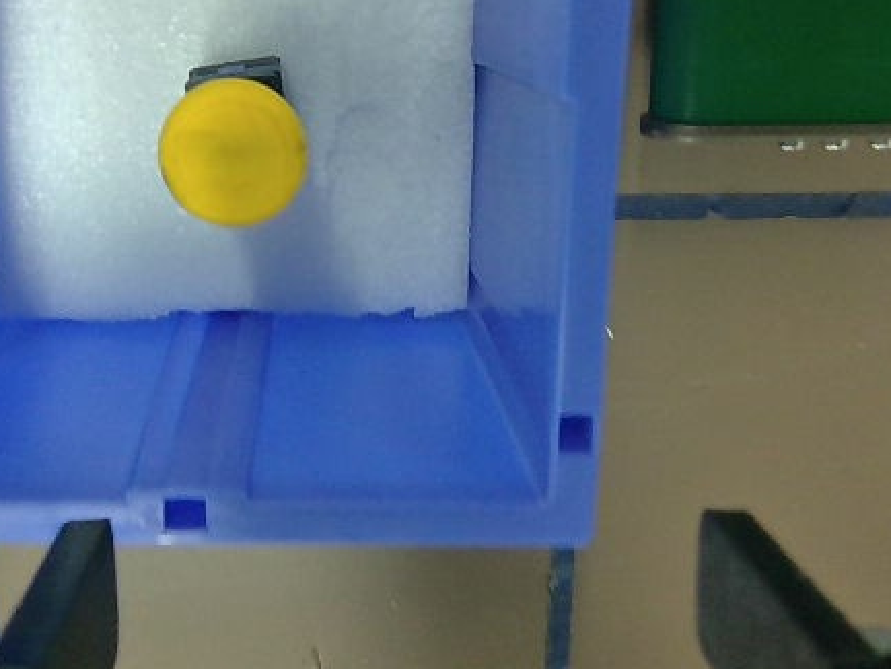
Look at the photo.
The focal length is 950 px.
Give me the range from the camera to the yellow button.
I'd estimate 248 mm.
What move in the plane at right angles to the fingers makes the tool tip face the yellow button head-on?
Translate 37 mm left and 62 mm up.
